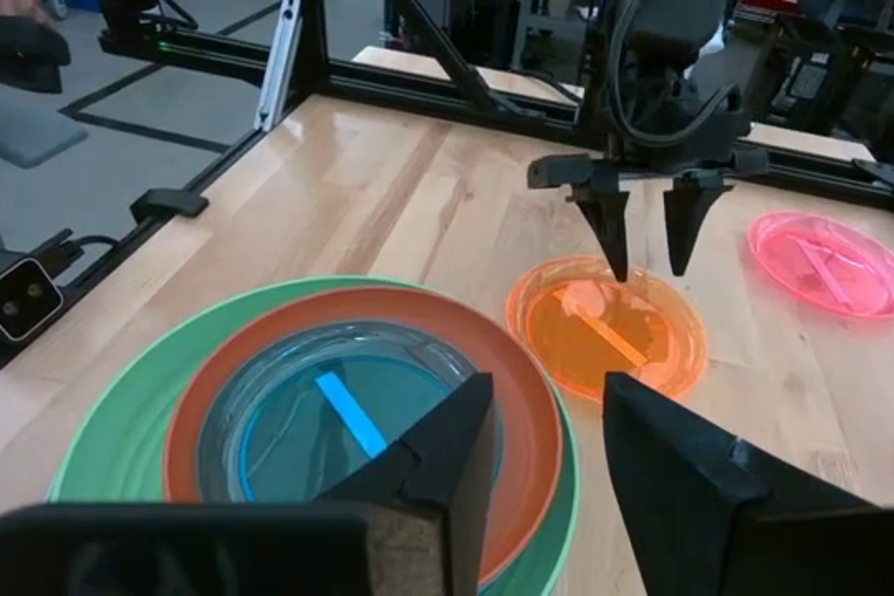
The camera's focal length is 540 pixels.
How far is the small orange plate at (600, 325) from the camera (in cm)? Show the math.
Real size ≈ 16.1 cm
Edge pixels: (507, 303), (706, 359)
Size in pixels = √((706 - 507)² + (359 - 303)²) = 207 px
Depth = focal length × real size / size in pixels = 540 × 16.1 / 207 = 42.0 cm
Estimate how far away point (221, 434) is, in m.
0.271
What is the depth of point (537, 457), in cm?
28.6
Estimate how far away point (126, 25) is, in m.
0.664
